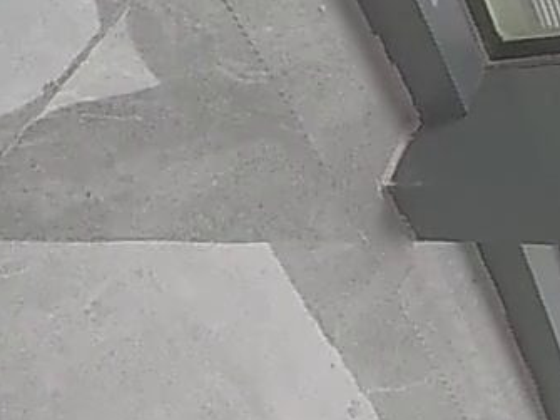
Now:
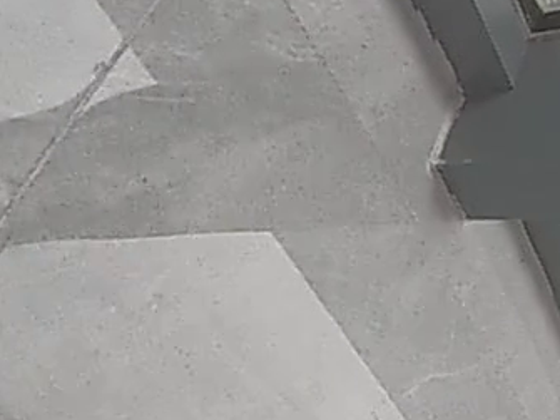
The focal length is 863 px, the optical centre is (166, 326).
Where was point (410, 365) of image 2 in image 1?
[352, 379]
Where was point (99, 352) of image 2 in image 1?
[36, 354]
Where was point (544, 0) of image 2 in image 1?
[507, 29]
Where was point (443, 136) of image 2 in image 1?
[396, 158]
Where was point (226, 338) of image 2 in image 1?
[164, 346]
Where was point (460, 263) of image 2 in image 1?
[409, 281]
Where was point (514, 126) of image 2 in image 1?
[467, 152]
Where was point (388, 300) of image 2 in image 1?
[332, 315]
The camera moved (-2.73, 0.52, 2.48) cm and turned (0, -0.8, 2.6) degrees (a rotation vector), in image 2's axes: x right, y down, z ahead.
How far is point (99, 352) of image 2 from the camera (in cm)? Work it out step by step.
In image 1: (36, 354)
Lens distortion: small
Without the rotation = (36, 354) rotated by (0, 0.8, -2.6) degrees = (50, 360)
Parallax in x = 50 − 99 = -49 px
Pixels from centre = 50 − 166 = -116 px
Depth = (focal length × move right − pixels from centre × move ahead) ÷ parallax = (863 × (-2.73) − (-116) × 2.48) ÷ (-49) = (-2355.99 − (-287.68)) ÷ (-49) = -2068.31 ÷ (-49) = 42.2 cm
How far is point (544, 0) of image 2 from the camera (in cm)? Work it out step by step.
In image 1: (507, 29)
Lens distortion: too large to triangulate
Depth by eye ≈ 65.2 cm
